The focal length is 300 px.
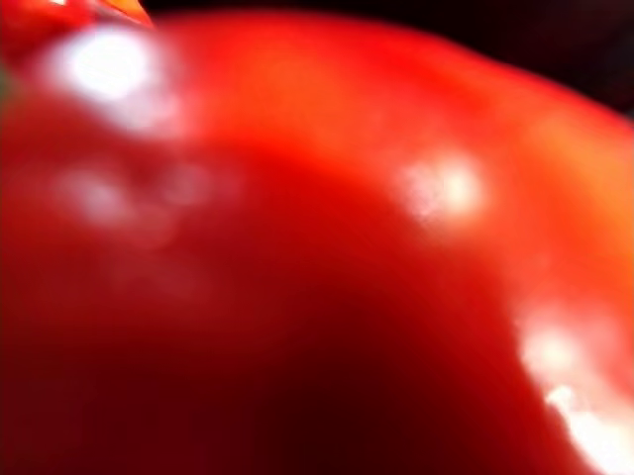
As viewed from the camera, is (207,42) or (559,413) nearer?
(559,413)

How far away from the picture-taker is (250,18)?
2.54 inches

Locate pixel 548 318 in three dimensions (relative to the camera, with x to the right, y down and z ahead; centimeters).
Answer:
(3.3, 1.0, 4.4)

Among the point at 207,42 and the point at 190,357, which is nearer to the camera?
the point at 190,357

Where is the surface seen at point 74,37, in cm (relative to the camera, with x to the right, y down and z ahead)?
(-5.3, -4.5, 6.3)

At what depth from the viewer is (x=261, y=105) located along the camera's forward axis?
2.20 inches

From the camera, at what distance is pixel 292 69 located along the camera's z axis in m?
0.060

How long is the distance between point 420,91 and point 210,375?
0.204 feet

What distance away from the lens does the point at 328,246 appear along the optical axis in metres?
0.046

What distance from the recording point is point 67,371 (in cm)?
3.5

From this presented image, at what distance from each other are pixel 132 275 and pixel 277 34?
0.184 ft

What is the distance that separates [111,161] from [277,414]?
0.154ft

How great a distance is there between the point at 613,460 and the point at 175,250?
63 millimetres

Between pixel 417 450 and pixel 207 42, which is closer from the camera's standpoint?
pixel 417 450

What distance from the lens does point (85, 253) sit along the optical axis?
4.2 cm

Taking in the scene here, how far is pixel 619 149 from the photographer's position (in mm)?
54

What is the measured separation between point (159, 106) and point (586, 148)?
0.243ft

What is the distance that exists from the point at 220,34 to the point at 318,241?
50 millimetres

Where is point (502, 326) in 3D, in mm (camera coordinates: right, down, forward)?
(25, 11, 43)

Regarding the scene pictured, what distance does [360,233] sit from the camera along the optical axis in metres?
0.047

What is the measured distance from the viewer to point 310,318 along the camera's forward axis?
41 mm
